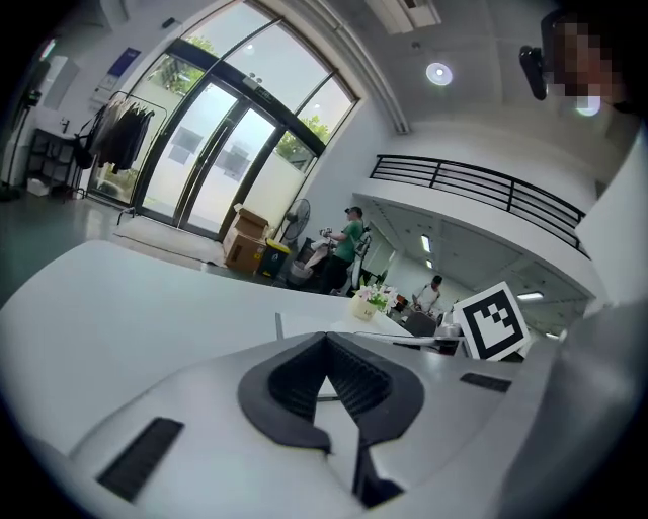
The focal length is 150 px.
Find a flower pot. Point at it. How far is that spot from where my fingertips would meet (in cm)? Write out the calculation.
Where the fingertips would meet: at (334, 329), depth ≈ 11.0 cm
Flower pot: at (362, 310), depth ≈ 60.9 cm
Ahead = object depth − fingertip depth = 60.9 − 11.0 = 49.9 cm
Right of the fingertips ≈ 15.2 cm
Down from the fingertips ≈ 16.3 cm
Total distance = √(ahead² + right² + down²) = √(49.9² + 15.2² + 16.3²) = 54.7 cm
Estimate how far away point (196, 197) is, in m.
1.97
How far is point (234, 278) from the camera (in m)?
1.81
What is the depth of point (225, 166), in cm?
206.4
